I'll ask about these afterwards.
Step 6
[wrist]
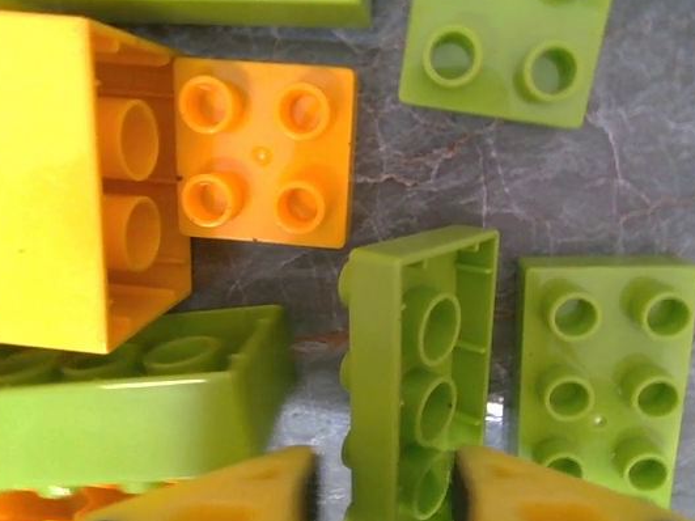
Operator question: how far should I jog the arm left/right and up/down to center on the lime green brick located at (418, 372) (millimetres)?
You'd go 5 mm right and 21 mm up.
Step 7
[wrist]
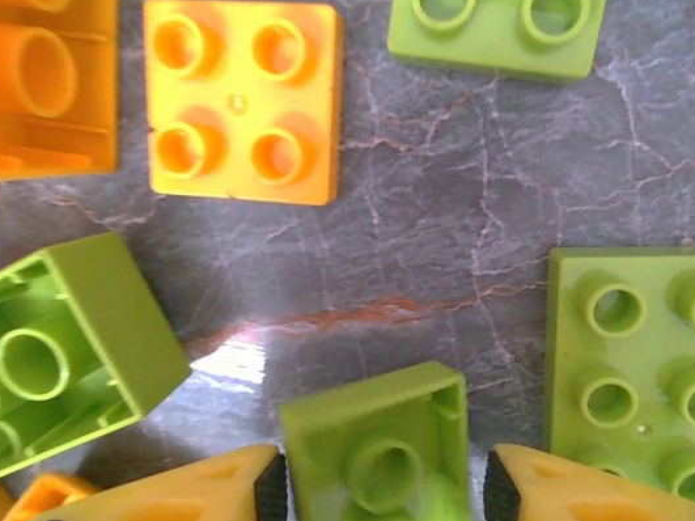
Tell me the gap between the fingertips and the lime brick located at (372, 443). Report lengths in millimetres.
The lime brick located at (372, 443) is 9 mm away.
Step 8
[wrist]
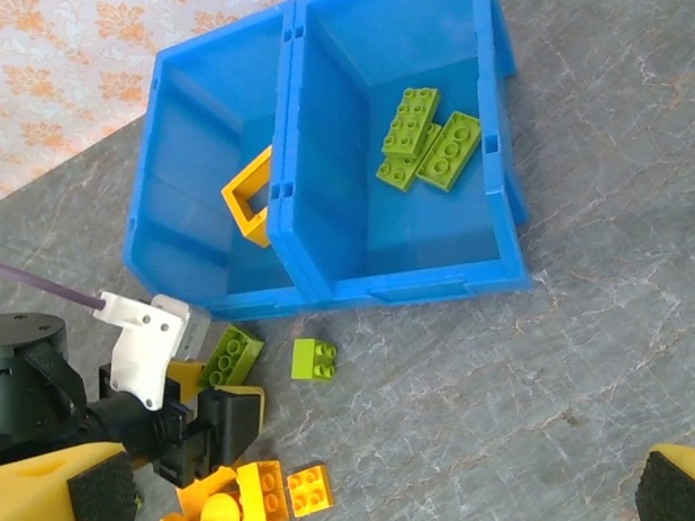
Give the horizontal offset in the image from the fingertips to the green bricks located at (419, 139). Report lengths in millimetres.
Just about 29 mm right.
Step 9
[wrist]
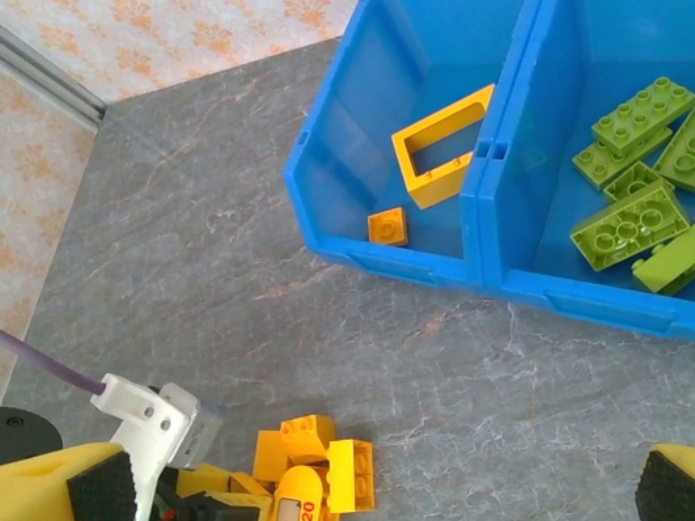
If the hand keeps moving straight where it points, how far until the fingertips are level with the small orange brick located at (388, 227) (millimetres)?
342 mm more.
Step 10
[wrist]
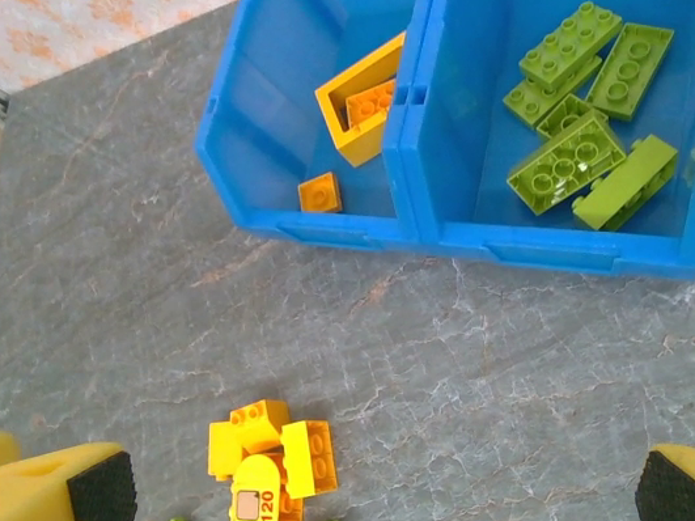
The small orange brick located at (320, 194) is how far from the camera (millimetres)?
Close to 409 mm.
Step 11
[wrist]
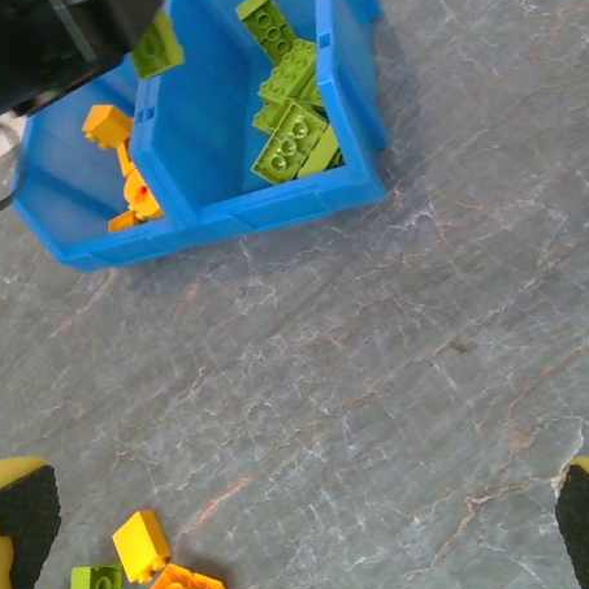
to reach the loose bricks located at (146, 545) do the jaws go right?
no
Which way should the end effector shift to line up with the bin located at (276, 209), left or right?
Left for the bin located at (276, 209).
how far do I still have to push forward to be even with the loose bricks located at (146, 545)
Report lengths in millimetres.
183 mm or so.
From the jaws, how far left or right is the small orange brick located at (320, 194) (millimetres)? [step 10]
Roughly 51 mm left.
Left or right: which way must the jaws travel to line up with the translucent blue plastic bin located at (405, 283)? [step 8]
The translucent blue plastic bin located at (405, 283)? right.
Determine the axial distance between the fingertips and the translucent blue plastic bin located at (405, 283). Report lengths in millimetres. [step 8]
254 mm more.
